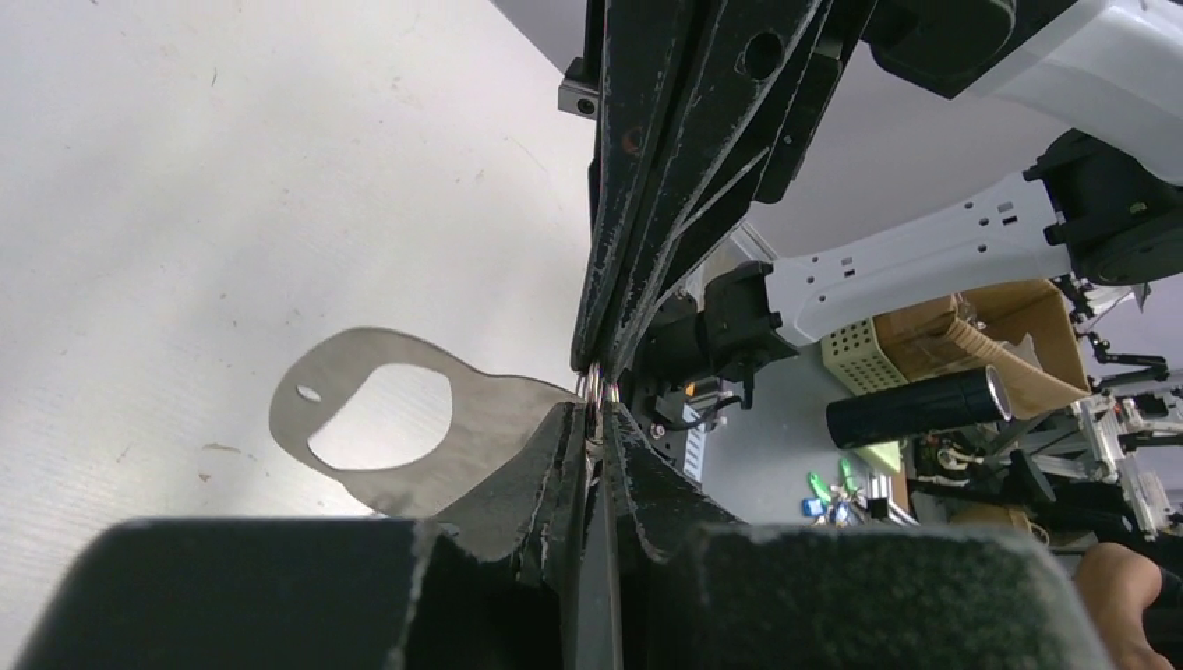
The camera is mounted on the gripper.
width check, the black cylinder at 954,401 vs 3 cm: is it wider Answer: Yes
